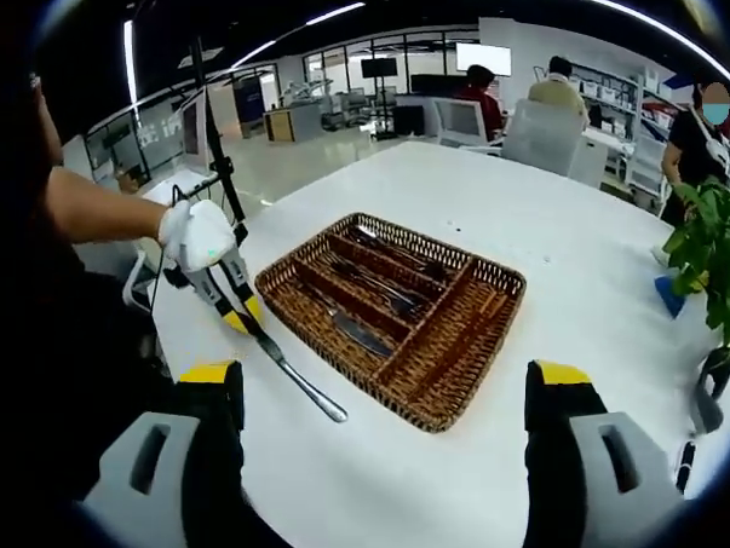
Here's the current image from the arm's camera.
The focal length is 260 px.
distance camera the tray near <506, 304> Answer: About 13.8 in.
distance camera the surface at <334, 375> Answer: About 12.4 in.
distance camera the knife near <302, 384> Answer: About 12.1 in.
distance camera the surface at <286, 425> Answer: About 10.4 in.
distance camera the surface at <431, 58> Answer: About 146.9 in.
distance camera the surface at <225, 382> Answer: About 3.4 in.
